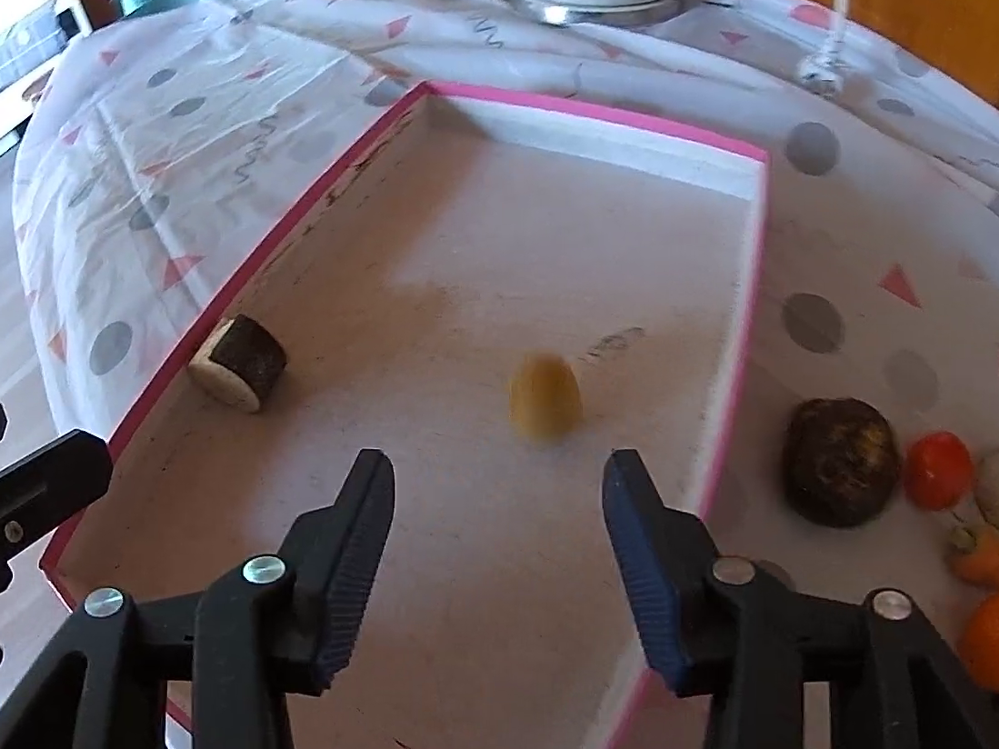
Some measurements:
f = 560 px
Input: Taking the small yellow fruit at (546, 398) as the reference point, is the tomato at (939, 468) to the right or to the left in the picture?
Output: Right.
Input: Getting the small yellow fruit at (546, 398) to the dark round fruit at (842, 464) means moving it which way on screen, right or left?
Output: Right.
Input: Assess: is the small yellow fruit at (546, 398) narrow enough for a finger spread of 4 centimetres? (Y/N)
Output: Y.
